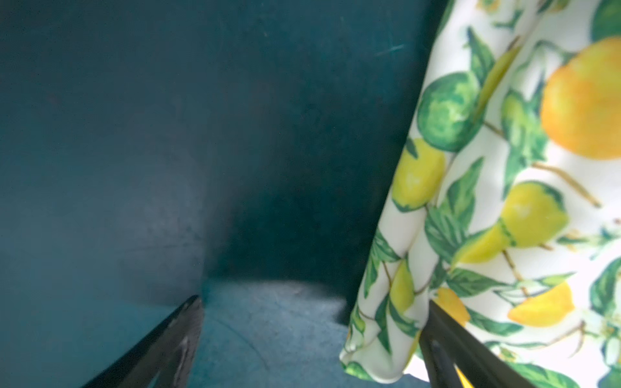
The camera is separated from pixel (385, 371) by nine centimetres.
The real-world distance between pixel (311, 40) and pixel (270, 79) is approximately two centimetres.
Comparing how far pixel (311, 40) and pixel (255, 267) are from the camera, the nearer is pixel (311, 40).
The estimated depth of pixel (270, 79) from the camera is eight centimetres.
In camera coordinates, pixel (560, 204) has a depth of seven centimetres.
From where the picture was taken, pixel (513, 103) is about six centimetres away.
